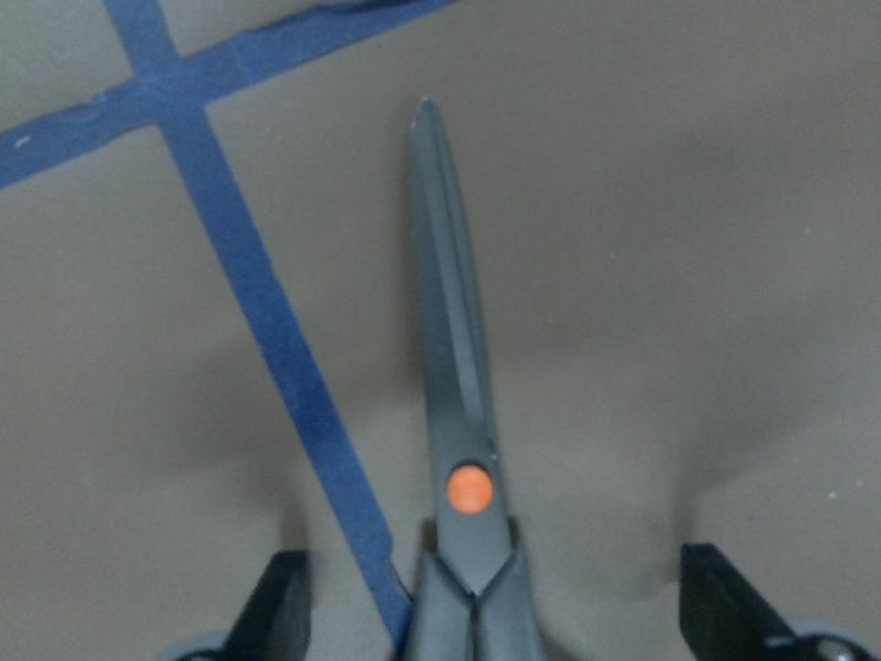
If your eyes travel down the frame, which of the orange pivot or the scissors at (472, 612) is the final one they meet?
The scissors
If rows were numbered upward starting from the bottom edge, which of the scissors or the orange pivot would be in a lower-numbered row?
The scissors
